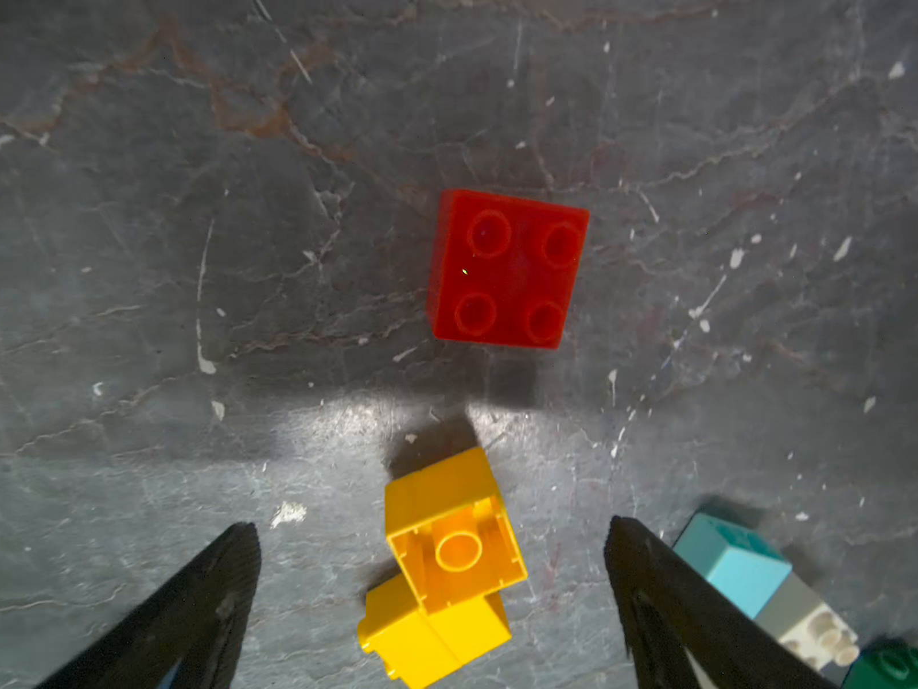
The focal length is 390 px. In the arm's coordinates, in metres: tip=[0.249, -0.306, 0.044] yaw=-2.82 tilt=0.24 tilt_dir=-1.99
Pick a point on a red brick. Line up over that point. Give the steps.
Red brick: pixel (507, 268)
Spot straight below the gripper: (428, 518)
Error right in the picture ≈ 0.017 m
Error up in the picture ≈ 0.063 m
Picture right, in the arm's axes = (cos(yaw), sin(yaw)) = (cos(-2.82), sin(-2.82)) = (-0.949, -0.316)
Picture up, in the arm's axes = (-sin(yaw), cos(yaw)) = (0.316, -0.949)
Move = error right * picture right + error up * picture up = 0.017 * (-0.949, -0.316) + 0.063 * (0.316, -0.949) = (0.004, -0.065) m
Goal = tip + move = (0.249, -0.306) + (0.004, -0.065) = (0.253, -0.371) m
Length of the move = sqrt(0.004^2 + (-0.065)^2) = 0.065 m
Lined up already (within 0.02 m)? 0.065 >= 0.02, so no
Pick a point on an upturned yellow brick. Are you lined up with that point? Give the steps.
Upturned yellow brick: pixel (454, 537)
Spot straight below the gripper: (428, 518)
Error right in the picture ≈ 0.007 m
Error up in the picture ≈ -0.008 m
Picture right, in the arm's axes = (cos(yaw), sin(yaw)) = (cos(-2.82), sin(-2.82)) = (-0.949, -0.316)
Picture up, in the arm's axes = (-sin(yaw), cos(yaw)) = (0.316, -0.949)
Move = error right * picture right + error up * picture up = 0.007 * (-0.949, -0.316) + (-0.008) * (0.316, -0.949) = (-0.009, 0.005) m
Goal = tip + move = (0.249, -0.306) + (-0.009, 0.005) = (0.240, -0.301) m
Length of the move = sqrt((-0.009)^2 + 0.005^2) = 0.010 m
Lined up (within 0.02 m)? 0.010 < 0.02, so yes
